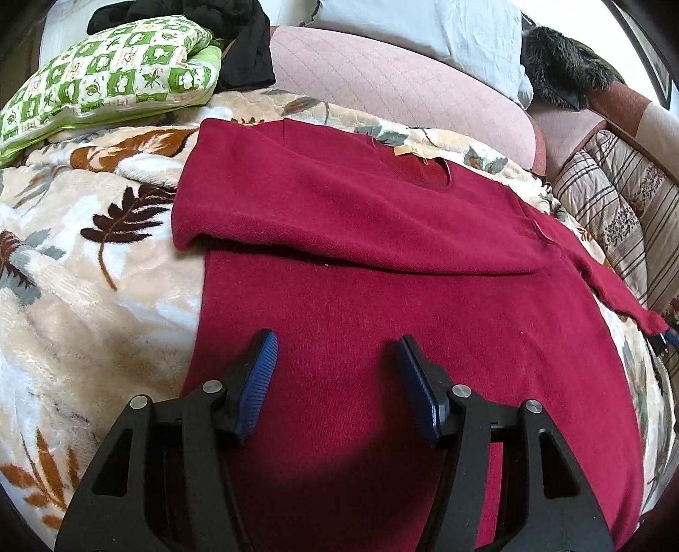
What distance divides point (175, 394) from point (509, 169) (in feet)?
2.054

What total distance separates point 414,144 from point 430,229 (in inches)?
11.51

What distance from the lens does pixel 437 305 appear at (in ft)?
0.463

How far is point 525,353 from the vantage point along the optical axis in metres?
0.125

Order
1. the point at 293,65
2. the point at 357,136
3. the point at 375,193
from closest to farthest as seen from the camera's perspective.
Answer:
the point at 375,193 → the point at 357,136 → the point at 293,65

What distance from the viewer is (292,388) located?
3.78 inches

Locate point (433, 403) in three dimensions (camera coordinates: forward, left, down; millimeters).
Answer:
(71, -30, 39)

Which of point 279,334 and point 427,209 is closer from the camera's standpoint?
point 279,334

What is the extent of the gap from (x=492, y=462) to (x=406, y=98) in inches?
19.73

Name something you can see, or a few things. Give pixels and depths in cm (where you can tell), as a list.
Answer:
- pink quilted bolster (391, 85): 36.2 cm
- pale grey pillow (429, 25)
- dark red knitted sweater (382, 263): 14.7 cm
- small tan label (406, 151): 29.3 cm

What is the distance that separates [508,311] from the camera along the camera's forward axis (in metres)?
0.148

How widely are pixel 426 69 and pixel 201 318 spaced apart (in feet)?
1.811

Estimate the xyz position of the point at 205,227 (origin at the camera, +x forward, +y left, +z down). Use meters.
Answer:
(0.119, 0.066, -0.026)

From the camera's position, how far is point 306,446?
3.19 inches

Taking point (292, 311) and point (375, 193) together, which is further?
point (375, 193)

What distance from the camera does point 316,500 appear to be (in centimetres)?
6.7

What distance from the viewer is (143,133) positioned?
210mm

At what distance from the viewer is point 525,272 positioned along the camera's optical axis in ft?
0.606
